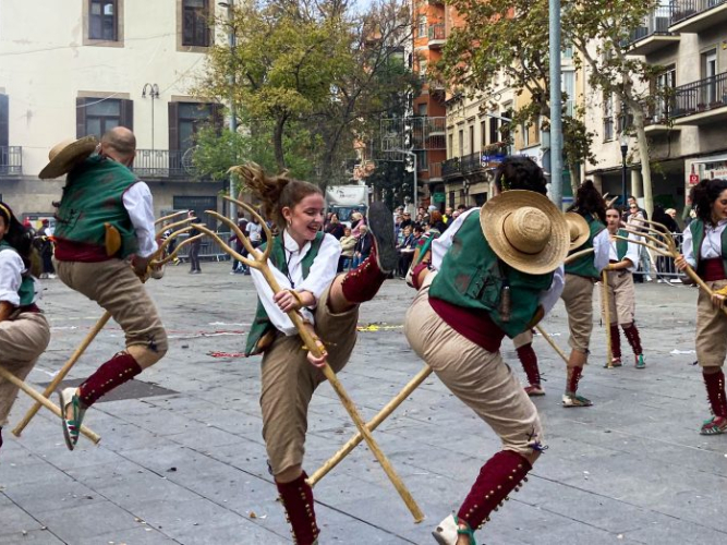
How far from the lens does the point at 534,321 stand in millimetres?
4545

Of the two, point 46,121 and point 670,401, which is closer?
point 670,401

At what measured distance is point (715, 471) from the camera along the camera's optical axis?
6.28 m

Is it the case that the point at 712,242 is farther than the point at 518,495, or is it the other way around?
the point at 712,242

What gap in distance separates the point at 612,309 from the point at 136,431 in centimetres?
558

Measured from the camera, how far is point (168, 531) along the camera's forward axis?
16.9 feet

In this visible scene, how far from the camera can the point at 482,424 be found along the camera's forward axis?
766cm

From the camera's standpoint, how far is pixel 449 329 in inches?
174

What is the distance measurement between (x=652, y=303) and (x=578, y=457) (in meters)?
12.2

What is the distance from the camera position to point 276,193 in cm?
481

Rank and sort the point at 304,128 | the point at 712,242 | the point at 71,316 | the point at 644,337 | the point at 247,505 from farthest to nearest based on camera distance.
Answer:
the point at 304,128, the point at 71,316, the point at 644,337, the point at 712,242, the point at 247,505

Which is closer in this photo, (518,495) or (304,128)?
(518,495)

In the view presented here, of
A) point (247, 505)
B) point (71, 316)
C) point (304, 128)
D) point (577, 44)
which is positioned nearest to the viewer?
point (247, 505)

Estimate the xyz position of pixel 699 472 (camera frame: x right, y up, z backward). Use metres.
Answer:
(1.95, -1.16, -6.26)

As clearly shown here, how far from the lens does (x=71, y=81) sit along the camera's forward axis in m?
42.7

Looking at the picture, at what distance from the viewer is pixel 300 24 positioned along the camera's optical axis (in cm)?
3420

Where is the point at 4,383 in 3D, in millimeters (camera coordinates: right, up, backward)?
(-1947, -601, -5887)

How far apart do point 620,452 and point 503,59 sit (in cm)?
2234

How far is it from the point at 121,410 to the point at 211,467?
220 centimetres

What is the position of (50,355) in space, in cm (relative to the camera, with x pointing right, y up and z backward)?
(-348, -93, -1208)

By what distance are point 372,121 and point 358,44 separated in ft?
12.9

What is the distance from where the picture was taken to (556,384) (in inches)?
383

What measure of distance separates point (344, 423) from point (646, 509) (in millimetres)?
2801
